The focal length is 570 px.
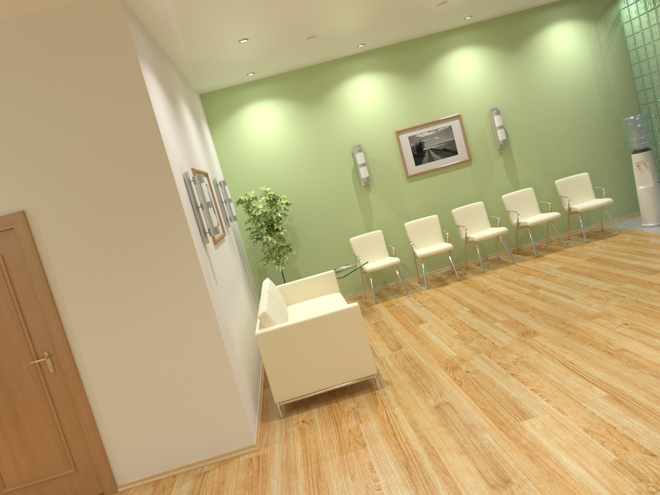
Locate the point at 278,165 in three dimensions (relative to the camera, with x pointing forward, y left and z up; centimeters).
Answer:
(809, 73, 115)

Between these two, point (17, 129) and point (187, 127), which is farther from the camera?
point (187, 127)

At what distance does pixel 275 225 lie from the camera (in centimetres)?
744

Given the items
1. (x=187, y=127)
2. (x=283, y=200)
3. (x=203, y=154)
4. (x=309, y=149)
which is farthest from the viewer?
(x=309, y=149)

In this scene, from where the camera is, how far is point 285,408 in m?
4.86

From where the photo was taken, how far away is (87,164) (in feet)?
12.9

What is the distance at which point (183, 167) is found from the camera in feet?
14.9

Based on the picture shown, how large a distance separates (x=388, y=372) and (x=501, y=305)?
1.74 m

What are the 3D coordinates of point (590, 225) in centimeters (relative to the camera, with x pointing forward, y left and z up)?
(860, -392, 33)

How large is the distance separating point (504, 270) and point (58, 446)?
221 inches

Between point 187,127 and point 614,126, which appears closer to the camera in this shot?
point 187,127

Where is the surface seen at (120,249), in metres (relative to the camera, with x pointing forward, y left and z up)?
(3.99, 1.46, -0.01)

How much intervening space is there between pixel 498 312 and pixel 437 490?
3049 millimetres

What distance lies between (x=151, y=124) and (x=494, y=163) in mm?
5750

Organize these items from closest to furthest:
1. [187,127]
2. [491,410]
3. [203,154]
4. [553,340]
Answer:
[491,410], [553,340], [187,127], [203,154]

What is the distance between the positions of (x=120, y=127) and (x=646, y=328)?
422cm

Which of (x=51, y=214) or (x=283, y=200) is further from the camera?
(x=283, y=200)

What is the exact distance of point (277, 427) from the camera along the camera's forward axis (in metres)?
4.52

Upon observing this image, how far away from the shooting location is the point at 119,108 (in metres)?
3.90

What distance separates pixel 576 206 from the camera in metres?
7.87

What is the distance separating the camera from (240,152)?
26.3 ft

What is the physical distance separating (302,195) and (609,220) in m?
4.64

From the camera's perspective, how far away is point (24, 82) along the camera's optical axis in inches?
151
